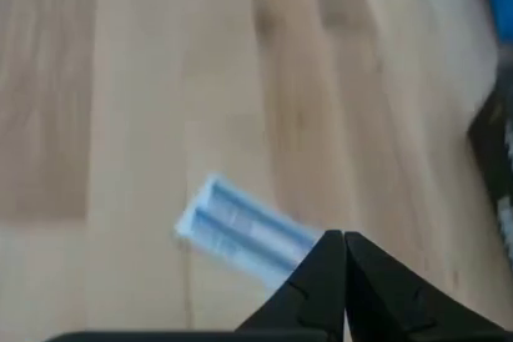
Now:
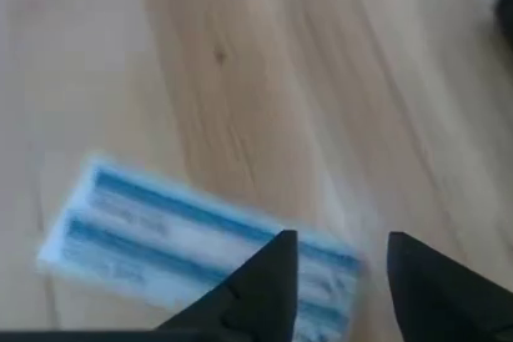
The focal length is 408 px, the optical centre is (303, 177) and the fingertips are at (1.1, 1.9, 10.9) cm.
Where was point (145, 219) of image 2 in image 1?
[239, 217]
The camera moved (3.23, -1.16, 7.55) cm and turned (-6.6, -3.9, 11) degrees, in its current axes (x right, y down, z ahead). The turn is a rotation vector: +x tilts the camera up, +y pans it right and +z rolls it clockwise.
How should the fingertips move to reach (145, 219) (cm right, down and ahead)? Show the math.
Same point in image 1: (239, 217)
Lens distortion: small
With the camera's turn undone = (239, 217) rotated by (6.6, 3.9, -11) degrees = (272, 179)
Shift in x = 272 - 145 = 127 px
Pixels from centre = 272 - 303 = -31 px
Depth = (focal length * move right - pixels from centre * move ahead) / shift = (408 * 3.23 - (-31) * 7.55) / 127 = (1317.84 - (-234.05)) / 127 = 1551.89 / 127 = 12.2 cm
Right of the camera = (x - centre x) * depth / focal length = (145 - 303) * 12.2 / 408 = -4.7 cm
Down from the camera = (y - centre y) * depth / focal length = (219 - 177) * 12.2 / 408 = 1.3 cm
Offset = (right, down, depth) - fingertips = (-4.7, 1.3, 12.2) - (1.1, 1.9, 10.9) = (-5.8, -0.6, 1.3) cm
Would the fingertips close on that exact spot? no
